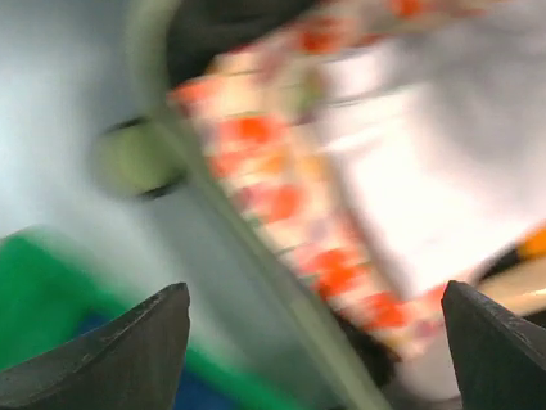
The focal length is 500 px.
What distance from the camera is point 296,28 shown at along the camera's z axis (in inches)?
14.78

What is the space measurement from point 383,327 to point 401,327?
13mm

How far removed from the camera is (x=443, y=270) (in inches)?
13.67

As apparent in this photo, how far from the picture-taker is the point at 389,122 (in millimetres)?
343

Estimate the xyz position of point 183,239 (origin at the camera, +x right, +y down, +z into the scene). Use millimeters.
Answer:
(-70, 27, 395)

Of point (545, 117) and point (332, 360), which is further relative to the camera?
point (545, 117)

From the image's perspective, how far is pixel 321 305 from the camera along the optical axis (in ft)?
1.156

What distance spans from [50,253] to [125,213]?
2.96 inches

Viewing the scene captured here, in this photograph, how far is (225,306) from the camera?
387mm

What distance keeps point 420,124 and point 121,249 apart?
0.240 m

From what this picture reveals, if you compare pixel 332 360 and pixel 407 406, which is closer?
pixel 332 360

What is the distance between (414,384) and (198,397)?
5.90 inches

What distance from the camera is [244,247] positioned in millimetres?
282

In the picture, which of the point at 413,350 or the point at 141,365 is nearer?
the point at 141,365

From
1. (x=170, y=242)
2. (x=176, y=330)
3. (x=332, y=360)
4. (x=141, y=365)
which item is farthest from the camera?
(x=170, y=242)

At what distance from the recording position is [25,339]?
1.212 feet

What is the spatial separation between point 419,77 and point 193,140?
0.163m

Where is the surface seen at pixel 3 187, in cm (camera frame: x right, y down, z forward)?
(-20.1, -1.3, 39.3)

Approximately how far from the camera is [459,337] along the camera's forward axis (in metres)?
0.129

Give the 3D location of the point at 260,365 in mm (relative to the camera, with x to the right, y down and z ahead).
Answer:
(-11, 122, 379)

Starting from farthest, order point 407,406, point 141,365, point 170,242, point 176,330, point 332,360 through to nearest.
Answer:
point 170,242 → point 407,406 → point 332,360 → point 176,330 → point 141,365

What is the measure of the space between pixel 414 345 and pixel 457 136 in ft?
0.501

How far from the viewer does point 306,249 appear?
0.356 metres
